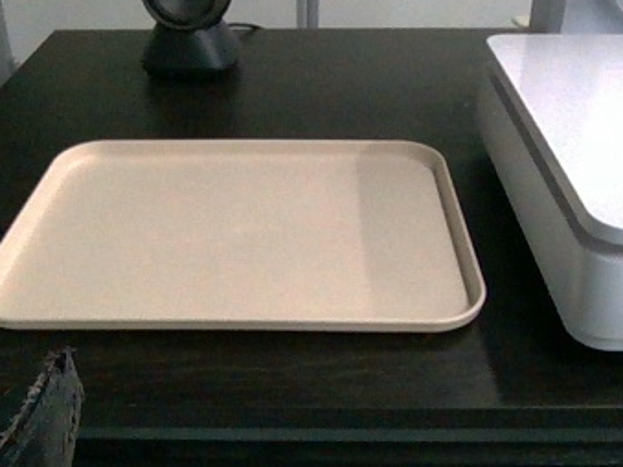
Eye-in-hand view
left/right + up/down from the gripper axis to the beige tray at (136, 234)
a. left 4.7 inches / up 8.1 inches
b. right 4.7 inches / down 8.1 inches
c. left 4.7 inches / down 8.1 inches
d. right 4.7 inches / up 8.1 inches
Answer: c.
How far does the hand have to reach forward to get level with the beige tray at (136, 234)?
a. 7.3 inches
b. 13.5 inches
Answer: b.
